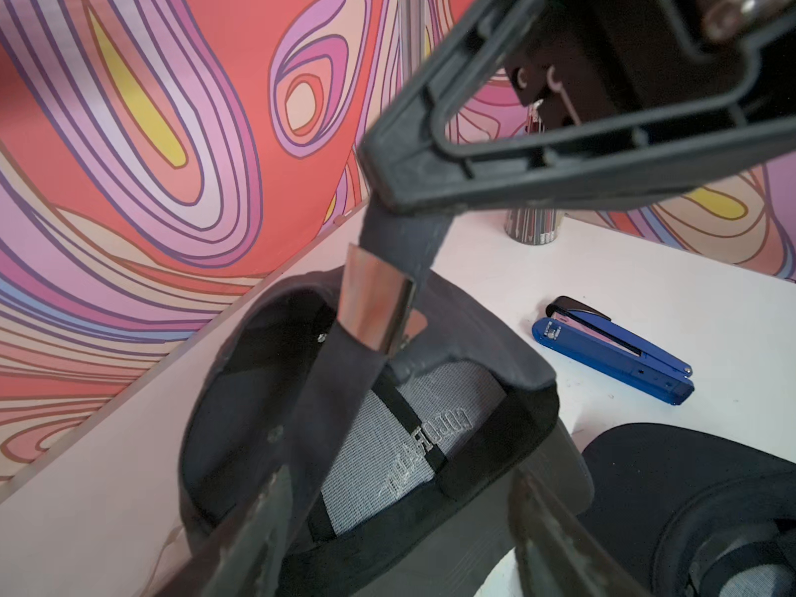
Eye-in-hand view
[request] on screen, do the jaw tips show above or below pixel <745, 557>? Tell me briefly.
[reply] The jaw tips appear above pixel <745, 557> in the picture.
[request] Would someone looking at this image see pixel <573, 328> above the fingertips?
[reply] Yes.
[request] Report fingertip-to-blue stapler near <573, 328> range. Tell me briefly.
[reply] 349 millimeters in a straight line.
